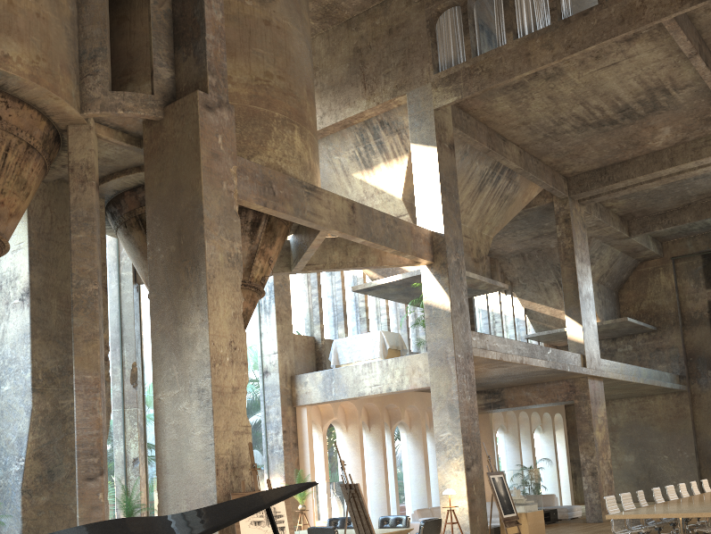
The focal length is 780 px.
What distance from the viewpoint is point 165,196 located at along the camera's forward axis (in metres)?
10.1

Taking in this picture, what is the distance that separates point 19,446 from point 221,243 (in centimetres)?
449

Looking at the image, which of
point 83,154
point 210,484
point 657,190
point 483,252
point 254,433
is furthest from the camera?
point 254,433

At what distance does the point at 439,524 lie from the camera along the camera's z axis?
12.1m

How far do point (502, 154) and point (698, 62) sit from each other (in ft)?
15.8

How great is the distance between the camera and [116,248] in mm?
42584

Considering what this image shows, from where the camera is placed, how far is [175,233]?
9911 millimetres

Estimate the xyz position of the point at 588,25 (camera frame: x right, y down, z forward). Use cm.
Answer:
(408, -417, 1461)

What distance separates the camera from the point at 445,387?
49.3 feet

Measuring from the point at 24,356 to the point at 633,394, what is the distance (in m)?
22.2

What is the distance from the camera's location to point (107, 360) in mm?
12198

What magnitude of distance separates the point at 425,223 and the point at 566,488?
16.9 meters

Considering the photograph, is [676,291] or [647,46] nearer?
[647,46]

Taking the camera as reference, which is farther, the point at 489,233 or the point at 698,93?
the point at 489,233

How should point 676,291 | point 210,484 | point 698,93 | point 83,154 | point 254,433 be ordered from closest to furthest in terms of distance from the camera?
point 210,484 → point 83,154 → point 698,93 → point 676,291 → point 254,433

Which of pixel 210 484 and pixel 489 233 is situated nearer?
pixel 210 484

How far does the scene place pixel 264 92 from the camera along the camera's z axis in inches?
502

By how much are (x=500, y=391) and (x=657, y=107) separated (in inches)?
332

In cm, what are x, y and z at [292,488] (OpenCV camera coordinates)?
(-22, 76, 265)

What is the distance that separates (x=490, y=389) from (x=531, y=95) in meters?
8.74

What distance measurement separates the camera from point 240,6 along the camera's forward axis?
12.9m

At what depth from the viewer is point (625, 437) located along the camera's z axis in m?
28.8

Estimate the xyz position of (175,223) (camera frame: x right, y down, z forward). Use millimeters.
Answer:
(-2253, -531, 9937)
